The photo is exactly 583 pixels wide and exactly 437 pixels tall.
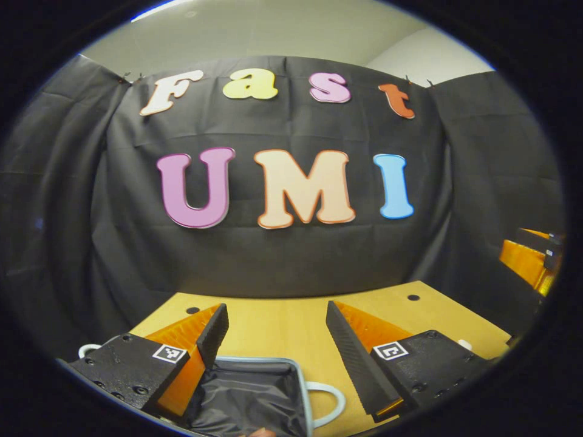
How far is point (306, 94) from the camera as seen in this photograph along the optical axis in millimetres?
653

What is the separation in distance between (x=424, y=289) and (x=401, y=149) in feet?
2.27

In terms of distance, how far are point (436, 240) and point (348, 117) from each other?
28.89 inches

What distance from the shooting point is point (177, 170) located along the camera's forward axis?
1.927 feet

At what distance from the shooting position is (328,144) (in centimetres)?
67.1

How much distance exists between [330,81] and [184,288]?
1.24m

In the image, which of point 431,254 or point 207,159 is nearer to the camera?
point 207,159

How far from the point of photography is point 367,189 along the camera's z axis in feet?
2.28

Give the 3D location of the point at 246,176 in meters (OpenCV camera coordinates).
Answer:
(-0.149, -0.160, 0.628)

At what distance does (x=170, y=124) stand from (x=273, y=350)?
949 mm

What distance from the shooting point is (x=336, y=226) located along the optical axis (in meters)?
0.67

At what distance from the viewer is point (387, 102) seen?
0.69 meters

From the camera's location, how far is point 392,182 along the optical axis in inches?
27.11

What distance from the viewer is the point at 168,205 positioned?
1.990 ft

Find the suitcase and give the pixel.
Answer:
(251, 394)

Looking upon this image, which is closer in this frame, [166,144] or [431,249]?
[166,144]

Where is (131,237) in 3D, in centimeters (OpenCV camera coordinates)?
(-67.7, 8.6, 61.8)
